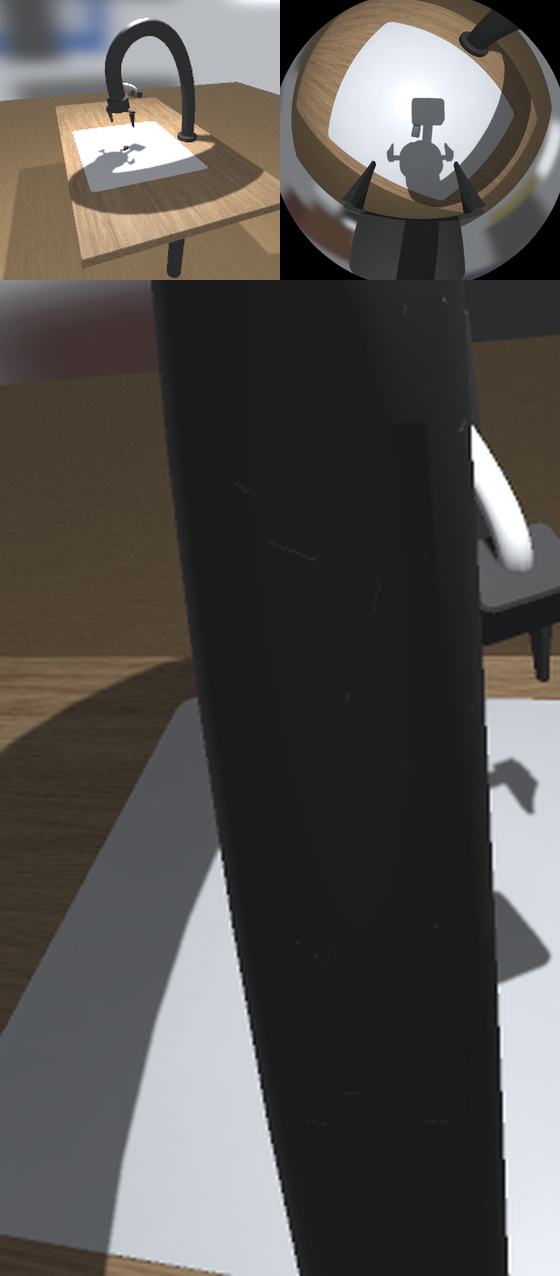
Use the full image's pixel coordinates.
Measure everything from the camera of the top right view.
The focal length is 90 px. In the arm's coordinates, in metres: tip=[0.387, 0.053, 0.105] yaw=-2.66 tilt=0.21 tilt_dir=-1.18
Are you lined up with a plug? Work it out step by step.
Plug: at (415, 133)
Where the gripper would land: (416, 137)
Offset right in the picture ≈ 0.000 m
Offset up in the picture ≈ 0.011 m
Picture right, in the arm's axes = (cos(yaw), sin(yaw)) = (cos(-2.66), sin(-2.66)) = (-0.886, -0.463)
Picture up, in the arm's axes = (-sin(yaw), cos(yaw)) = (0.463, -0.886)
Move = offset right × picture right + offset up × picture up = 0.000 × (-0.886, -0.463) + 0.011 × (0.463, -0.886) = (0.005, -0.010) m
Goal = tip + move = (0.387, 0.053) + (0.005, -0.010) = (0.392, 0.043) m
Length of the move = √(0.005² + (-0.010)²) = 0.011 m
Lined up (within 0.02 m)? 0.011 < 0.02, so yes
